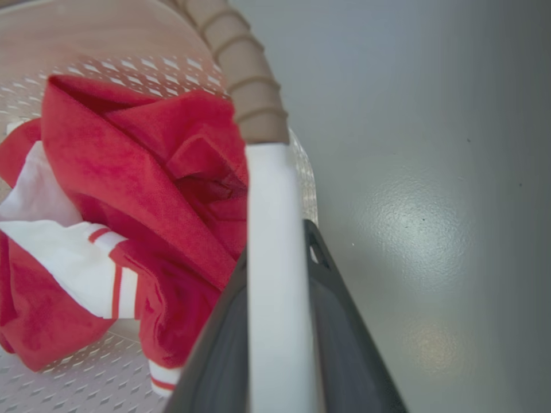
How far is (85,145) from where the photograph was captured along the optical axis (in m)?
0.15

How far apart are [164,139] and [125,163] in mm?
24

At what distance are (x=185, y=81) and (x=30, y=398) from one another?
0.786ft

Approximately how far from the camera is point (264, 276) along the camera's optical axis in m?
0.07

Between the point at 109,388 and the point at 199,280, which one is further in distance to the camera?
the point at 109,388

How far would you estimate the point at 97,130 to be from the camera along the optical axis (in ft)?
0.48

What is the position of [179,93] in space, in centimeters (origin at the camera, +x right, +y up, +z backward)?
(-5.8, 6.9, -17.0)

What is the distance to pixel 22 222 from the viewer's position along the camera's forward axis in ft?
0.52

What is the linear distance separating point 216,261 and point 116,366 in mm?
145

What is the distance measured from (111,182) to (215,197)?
56mm

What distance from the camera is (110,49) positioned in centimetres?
14.6

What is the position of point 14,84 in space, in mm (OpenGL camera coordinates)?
(-163, 76, -168)

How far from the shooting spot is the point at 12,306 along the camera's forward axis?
0.20 metres

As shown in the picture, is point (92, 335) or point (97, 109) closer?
point (97, 109)

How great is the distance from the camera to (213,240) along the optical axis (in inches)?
5.75

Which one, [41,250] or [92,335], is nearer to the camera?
[41,250]

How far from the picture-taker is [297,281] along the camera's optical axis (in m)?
0.07

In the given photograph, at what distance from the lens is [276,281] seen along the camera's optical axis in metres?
0.07

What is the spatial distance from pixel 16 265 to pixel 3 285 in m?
0.02

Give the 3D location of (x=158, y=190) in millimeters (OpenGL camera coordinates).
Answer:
(-59, 8, -142)
